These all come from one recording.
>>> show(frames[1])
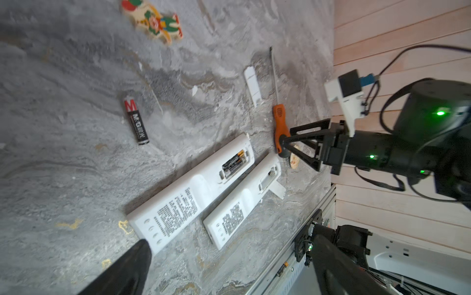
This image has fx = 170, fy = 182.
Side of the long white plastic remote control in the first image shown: left.
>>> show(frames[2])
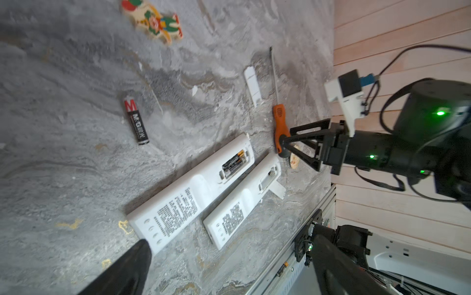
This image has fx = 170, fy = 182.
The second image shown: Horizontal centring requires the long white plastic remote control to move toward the right.
